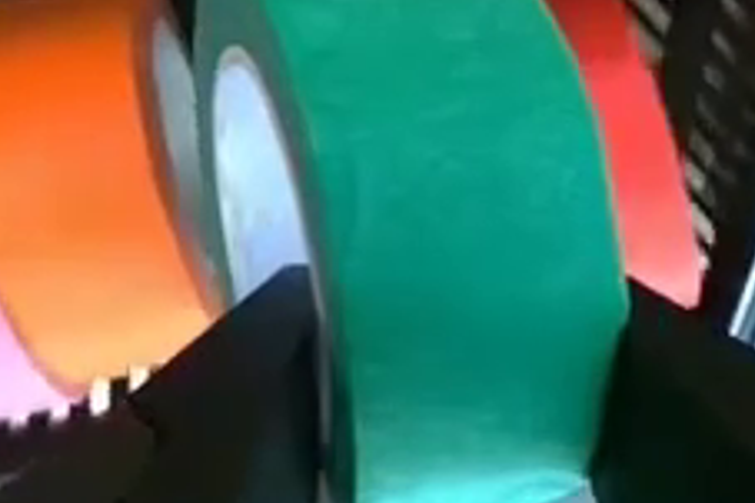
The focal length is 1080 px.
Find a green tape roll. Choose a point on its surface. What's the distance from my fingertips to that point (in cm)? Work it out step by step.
Where the fingertips would meet: at (463, 320), depth ≈ 10.9 cm
Green tape roll: at (424, 218), depth ≈ 8.6 cm
Ahead = object depth - fingertip depth = 8.6 - 10.9 = -2.3 cm
Right of the fingertips ≈ -0.5 cm
Down from the fingertips ≈ -1.2 cm
Distance = √(ahead² + right² + down²) = √((-2.3)² + (-0.5)² + (-1.2)²) = 2.6 cm
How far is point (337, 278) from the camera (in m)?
0.084
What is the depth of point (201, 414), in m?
0.072
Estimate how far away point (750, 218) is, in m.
0.168
